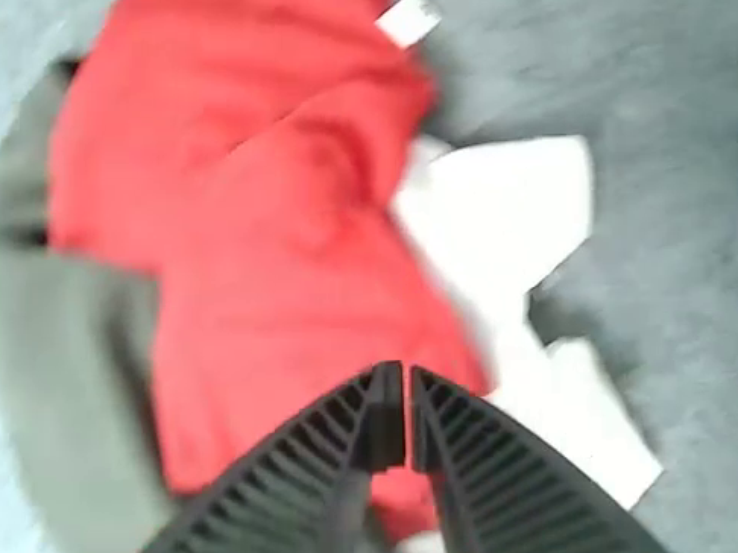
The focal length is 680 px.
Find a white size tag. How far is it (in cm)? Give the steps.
Position in the image: (412, 15)
Edge pixels: (395, 3), (423, 35)
Apparent span = sqrt((423 - 395)^2 + (35 - 3)^2) = 43 px
True span ≈ 1.5 cm
Distance = focal length * true span / apparent span = 680 * 1.5 / 43 = 23.7 cm
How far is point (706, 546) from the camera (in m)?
0.255
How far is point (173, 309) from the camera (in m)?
0.221
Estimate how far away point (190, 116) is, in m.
0.232
